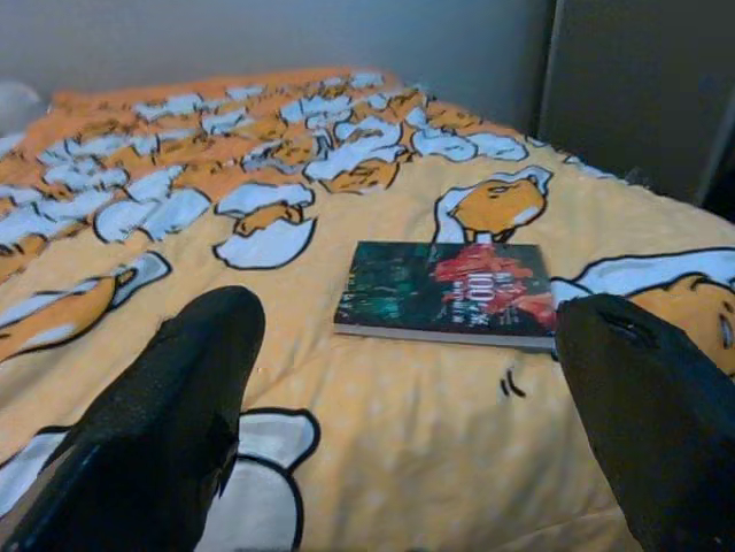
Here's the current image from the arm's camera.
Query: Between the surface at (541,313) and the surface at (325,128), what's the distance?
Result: They're about 66.1 centimeters apart.
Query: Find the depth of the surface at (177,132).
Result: The surface at (177,132) sits about 100.9 centimeters away.
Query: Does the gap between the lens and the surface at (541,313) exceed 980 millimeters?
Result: No.
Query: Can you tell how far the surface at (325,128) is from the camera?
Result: It's roughly 93.9 centimeters from the lens.
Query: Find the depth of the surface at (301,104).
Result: I'd say 112.3 centimeters.
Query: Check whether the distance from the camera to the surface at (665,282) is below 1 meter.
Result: Yes.
